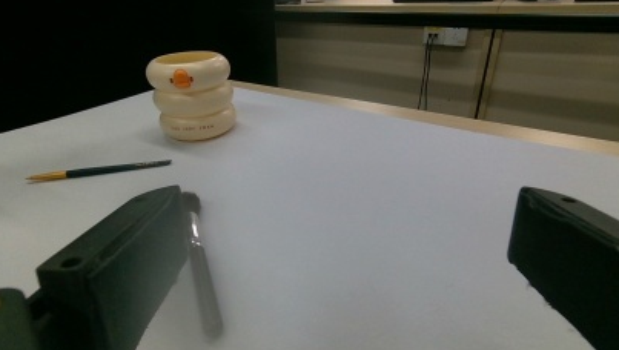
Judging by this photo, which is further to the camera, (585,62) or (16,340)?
(585,62)

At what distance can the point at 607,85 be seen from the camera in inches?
47.04

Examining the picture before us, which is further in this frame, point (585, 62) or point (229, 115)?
point (585, 62)

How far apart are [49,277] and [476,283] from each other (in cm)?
22.8

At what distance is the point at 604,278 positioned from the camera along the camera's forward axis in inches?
2.30

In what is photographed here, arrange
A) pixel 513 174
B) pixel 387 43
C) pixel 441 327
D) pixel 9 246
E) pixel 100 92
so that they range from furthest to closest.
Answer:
pixel 387 43, pixel 100 92, pixel 513 174, pixel 9 246, pixel 441 327

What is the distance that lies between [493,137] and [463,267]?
0.24 metres

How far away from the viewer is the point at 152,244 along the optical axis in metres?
0.07

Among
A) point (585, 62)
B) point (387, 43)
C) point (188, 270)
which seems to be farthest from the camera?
point (387, 43)

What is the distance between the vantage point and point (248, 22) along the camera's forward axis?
52.68 inches

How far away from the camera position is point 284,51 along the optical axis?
1772mm

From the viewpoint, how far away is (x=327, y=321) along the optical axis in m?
0.20

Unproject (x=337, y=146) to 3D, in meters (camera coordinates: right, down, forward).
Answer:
(0.034, -0.034, 0.404)

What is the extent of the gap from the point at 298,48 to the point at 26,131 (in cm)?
140.8

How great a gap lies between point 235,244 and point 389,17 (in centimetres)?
109.0

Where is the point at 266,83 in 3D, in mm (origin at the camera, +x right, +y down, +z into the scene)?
(-198, -422, 1543)

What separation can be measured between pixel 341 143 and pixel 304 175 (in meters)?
0.09

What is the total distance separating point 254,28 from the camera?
4.509 feet

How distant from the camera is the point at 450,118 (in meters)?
0.52

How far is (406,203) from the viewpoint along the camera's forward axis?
0.975 ft

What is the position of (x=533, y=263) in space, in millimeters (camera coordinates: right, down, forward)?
(51, 20, 75)

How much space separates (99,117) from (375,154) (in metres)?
0.45
